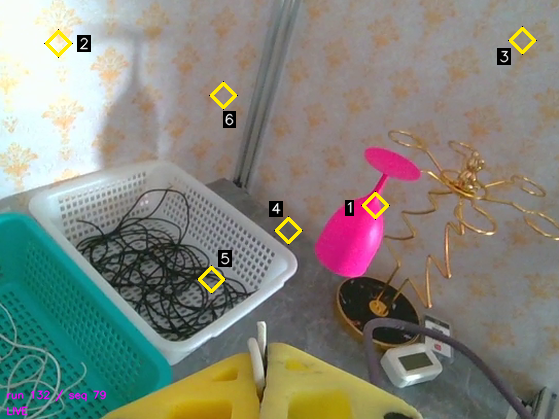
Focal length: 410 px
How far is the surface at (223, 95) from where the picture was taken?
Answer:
approx. 803 millimeters
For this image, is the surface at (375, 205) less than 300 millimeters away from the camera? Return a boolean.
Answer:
false
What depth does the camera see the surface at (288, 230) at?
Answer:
approx. 860 millimeters
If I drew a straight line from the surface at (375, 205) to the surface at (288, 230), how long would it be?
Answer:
approx. 343 millimeters
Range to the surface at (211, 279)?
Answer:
approx. 675 millimeters
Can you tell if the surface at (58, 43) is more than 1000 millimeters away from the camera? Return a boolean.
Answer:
false
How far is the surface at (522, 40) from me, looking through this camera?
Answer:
approx. 580 millimeters
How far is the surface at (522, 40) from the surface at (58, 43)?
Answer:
approx. 628 millimeters
